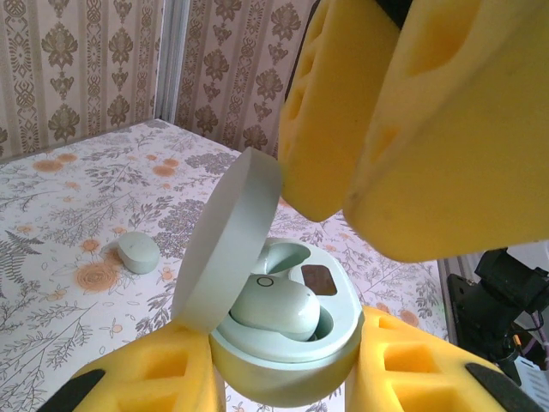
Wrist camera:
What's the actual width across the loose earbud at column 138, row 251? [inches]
~1.7 inches.

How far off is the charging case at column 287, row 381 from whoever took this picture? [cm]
~6.8 centimetres.

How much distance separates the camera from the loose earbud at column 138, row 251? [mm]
~401 millimetres.

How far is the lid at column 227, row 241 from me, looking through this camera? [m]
~0.066 metres.

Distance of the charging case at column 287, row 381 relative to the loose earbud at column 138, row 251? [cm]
~37.4 centimetres.

